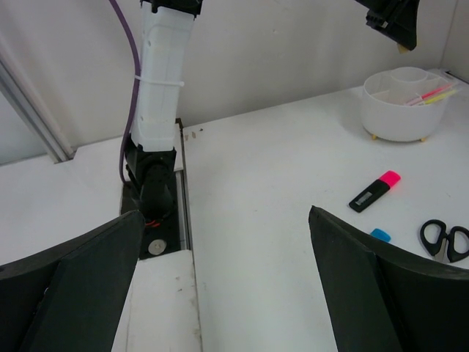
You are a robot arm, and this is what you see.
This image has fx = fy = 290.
**The scissors sits toward which compass direction, west or east, if this photo was taken with the camera level and looking south?
Options: east | west**
west

**Splitting the photo down the middle, which half would be wrong to throw away if the scissors is needed, right or left?
Options: right | left**
right

